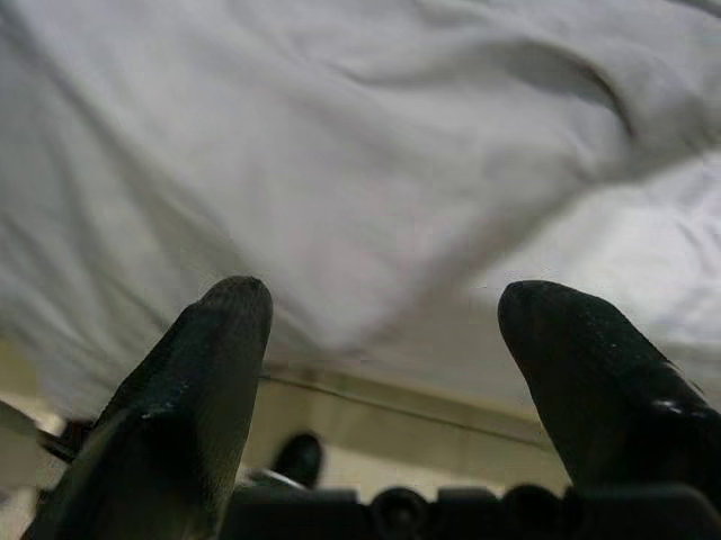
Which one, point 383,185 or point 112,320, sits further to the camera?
point 112,320

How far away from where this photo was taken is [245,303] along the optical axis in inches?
3.39

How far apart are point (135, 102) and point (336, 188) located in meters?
0.074

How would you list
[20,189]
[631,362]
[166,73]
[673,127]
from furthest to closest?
[673,127] > [20,189] > [166,73] > [631,362]

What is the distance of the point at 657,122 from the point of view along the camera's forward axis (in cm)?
21.9

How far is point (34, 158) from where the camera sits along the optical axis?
177mm

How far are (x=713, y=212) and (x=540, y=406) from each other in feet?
0.749

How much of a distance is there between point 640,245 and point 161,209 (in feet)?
0.756

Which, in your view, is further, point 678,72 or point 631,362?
point 678,72

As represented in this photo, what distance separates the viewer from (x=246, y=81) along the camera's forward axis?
6.40 inches

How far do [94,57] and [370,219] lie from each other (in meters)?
0.109

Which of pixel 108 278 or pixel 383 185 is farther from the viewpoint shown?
pixel 108 278

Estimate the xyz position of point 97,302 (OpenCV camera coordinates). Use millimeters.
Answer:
(-119, 17, 204)

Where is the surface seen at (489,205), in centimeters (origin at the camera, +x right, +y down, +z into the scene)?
(5.3, -2.5, 19.0)

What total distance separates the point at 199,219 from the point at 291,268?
1.41 inches

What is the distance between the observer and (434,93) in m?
0.177

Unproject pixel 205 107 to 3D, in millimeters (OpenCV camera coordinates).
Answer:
(-54, -55, 157)

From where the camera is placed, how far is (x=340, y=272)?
159 millimetres

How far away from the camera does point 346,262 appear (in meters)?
0.159

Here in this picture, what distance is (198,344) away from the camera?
68 millimetres

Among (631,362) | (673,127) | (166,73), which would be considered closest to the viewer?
(631,362)

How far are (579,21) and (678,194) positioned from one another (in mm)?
114

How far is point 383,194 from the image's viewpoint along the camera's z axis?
16.3 cm
